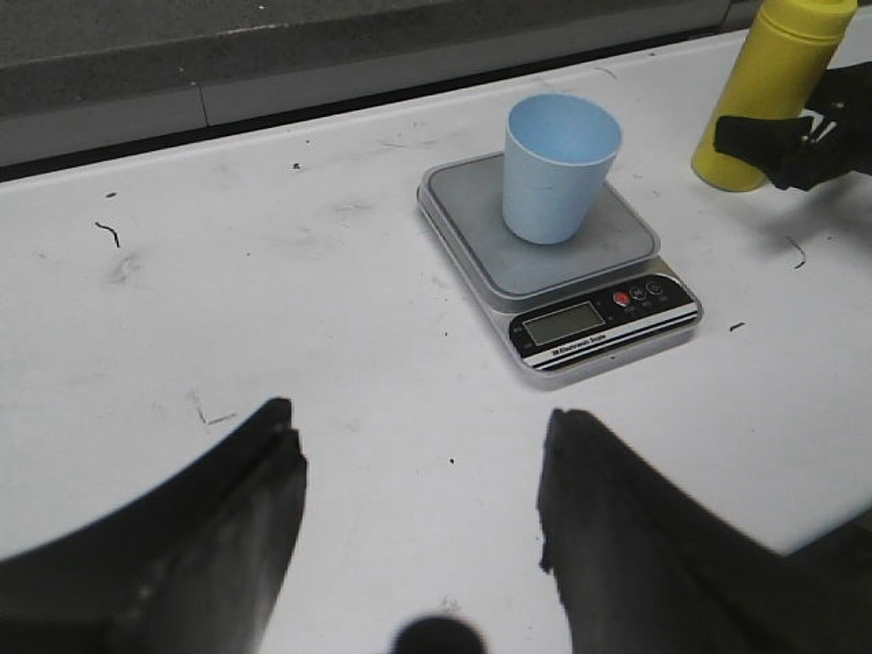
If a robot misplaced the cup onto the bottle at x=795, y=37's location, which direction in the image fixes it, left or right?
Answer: left
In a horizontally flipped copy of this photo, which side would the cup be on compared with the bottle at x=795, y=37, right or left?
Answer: right
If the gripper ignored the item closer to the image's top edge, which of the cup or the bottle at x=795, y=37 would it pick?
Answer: the cup
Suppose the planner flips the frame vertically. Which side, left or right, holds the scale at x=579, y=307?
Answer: right
